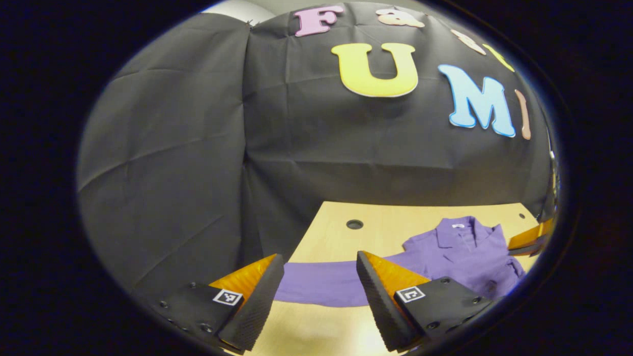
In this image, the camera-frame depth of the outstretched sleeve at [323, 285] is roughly 30.0 centimetres.
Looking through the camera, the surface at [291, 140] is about 71.3 centimetres away.
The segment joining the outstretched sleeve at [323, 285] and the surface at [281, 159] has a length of 61.6 centimetres.
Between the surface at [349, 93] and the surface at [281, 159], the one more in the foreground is the surface at [349, 93].
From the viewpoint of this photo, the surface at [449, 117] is 44.7 centimetres away.
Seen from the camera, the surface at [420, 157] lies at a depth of 53.5 centimetres.
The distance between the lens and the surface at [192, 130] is 52.5 centimetres.
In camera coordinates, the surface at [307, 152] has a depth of 69.3 centimetres.
